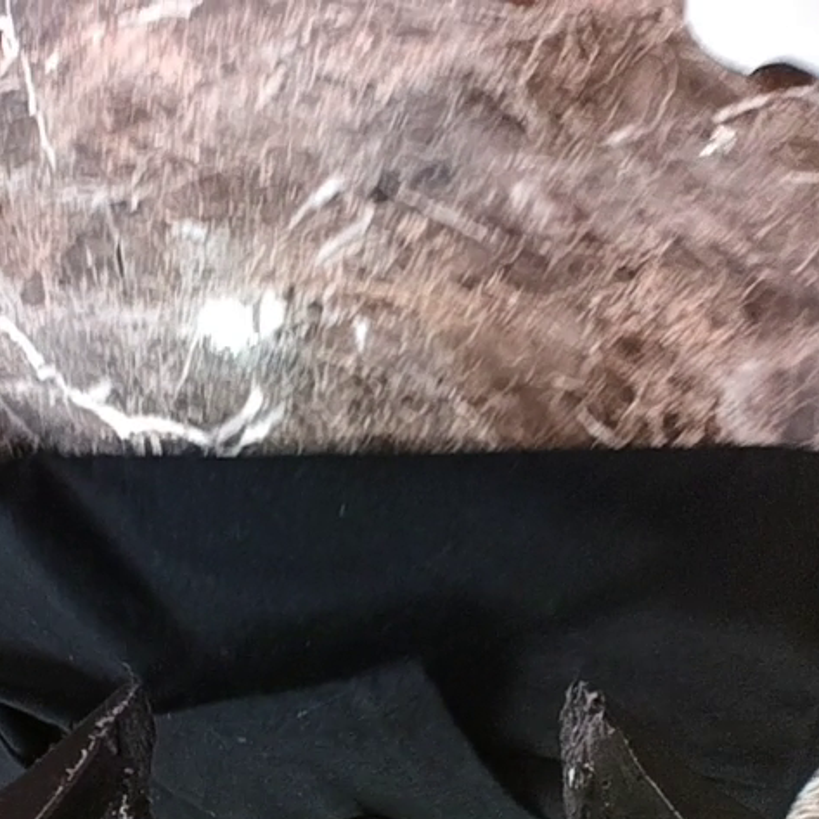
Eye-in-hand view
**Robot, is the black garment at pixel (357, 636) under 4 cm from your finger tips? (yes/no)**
no

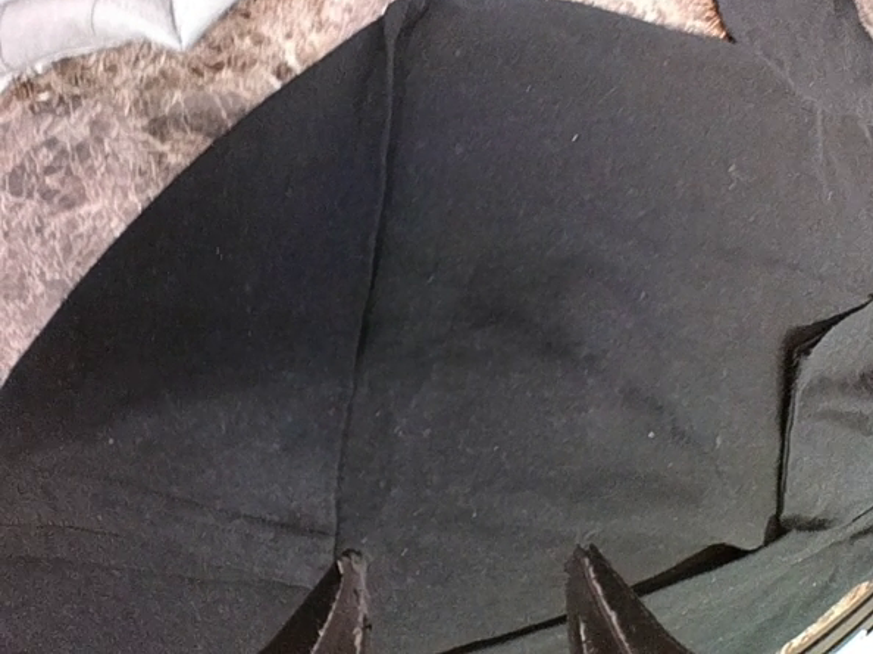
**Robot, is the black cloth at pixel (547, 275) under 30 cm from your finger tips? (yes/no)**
yes

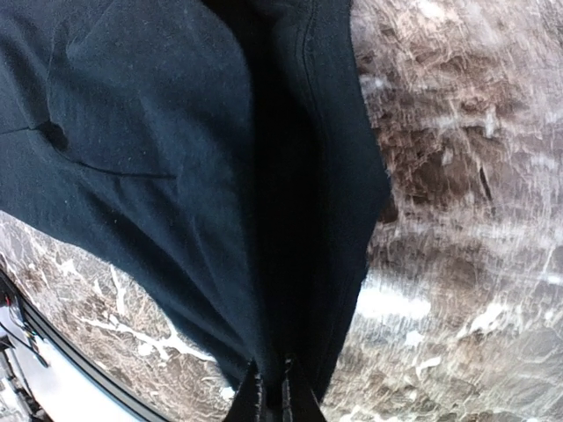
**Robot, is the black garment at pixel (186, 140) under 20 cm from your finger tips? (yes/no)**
yes

